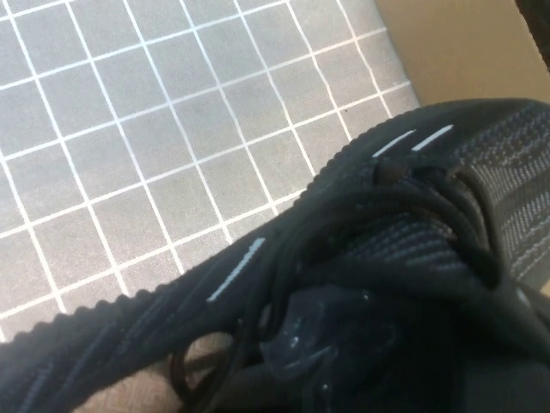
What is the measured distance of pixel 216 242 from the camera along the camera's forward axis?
359 millimetres

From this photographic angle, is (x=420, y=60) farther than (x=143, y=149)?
Yes

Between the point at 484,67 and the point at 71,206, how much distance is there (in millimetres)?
282

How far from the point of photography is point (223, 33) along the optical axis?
39.0cm

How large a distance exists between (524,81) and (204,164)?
209 mm

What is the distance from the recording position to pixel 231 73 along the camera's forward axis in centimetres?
38.5

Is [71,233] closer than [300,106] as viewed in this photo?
Yes

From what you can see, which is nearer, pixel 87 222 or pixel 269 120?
pixel 87 222

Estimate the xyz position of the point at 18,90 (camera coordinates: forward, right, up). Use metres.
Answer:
(0.353, -0.169, 0.083)

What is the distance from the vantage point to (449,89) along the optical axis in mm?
369

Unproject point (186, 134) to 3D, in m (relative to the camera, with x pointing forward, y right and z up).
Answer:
(0.370, -0.058, 0.056)

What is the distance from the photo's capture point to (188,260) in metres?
0.353

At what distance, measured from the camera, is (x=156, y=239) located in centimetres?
35.2

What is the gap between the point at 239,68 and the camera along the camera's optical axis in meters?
0.387

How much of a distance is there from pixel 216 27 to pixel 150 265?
0.184 meters

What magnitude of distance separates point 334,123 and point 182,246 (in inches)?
5.83

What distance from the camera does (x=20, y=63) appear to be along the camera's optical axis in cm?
35.7

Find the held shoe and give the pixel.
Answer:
(362, 198)
